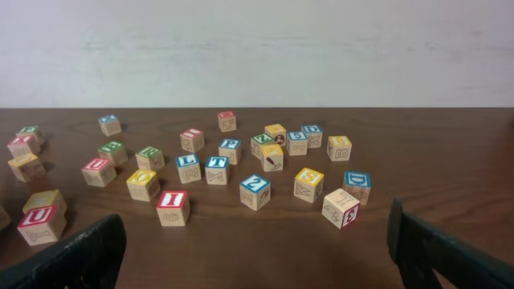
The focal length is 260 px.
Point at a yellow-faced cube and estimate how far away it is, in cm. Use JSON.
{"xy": [307, 191], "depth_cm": 34.2}
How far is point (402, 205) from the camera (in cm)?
34.3
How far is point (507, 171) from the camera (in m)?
0.40
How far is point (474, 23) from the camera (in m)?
0.52
